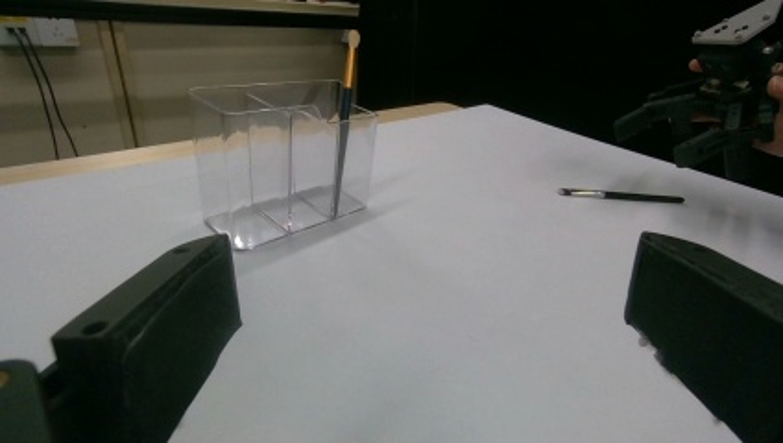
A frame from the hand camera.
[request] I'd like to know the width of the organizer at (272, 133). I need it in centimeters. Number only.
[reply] 13.1
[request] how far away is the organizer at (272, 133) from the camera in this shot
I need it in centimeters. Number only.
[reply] 26.2
